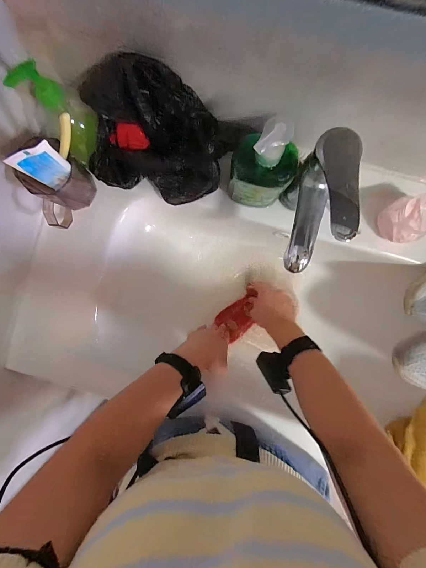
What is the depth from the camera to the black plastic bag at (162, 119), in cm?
38.2
